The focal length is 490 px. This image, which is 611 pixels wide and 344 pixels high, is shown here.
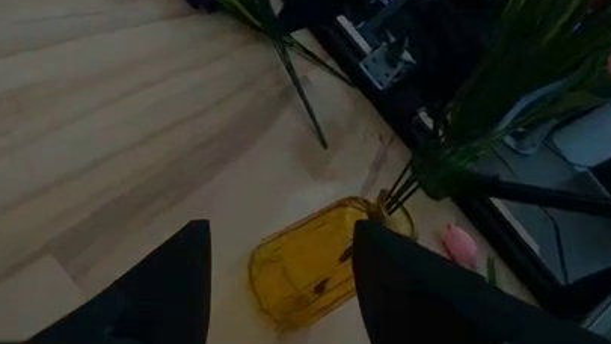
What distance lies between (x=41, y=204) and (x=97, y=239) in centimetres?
3.7

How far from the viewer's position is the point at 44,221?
250mm

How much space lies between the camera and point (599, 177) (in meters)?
5.639

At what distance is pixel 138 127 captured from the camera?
34.2cm

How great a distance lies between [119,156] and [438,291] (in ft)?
0.924

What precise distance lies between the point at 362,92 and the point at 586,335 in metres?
0.668

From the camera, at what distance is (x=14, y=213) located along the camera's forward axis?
0.239 meters

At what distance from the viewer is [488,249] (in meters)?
0.723

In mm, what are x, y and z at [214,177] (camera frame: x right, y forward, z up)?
(-71, 376, -4)

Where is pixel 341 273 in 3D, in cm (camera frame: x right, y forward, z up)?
(2.1, 31.0, -6.3)

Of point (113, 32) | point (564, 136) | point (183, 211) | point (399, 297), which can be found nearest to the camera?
point (399, 297)

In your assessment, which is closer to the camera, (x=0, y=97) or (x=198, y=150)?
(x=0, y=97)

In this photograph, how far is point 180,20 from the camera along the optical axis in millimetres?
464

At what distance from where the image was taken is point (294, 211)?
1.414ft

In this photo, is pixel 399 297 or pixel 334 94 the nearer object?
pixel 399 297

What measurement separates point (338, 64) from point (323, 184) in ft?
0.924

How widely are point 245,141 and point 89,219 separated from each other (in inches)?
7.26

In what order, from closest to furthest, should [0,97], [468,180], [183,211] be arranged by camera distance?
[0,97]
[183,211]
[468,180]

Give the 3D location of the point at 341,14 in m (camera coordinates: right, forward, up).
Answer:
(0.039, 0.559, 0.179)

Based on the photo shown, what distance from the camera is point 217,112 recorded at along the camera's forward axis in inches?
16.78

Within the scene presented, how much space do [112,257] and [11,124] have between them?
0.098m

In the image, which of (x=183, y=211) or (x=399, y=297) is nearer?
(x=399, y=297)

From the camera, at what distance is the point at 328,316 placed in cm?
38.6
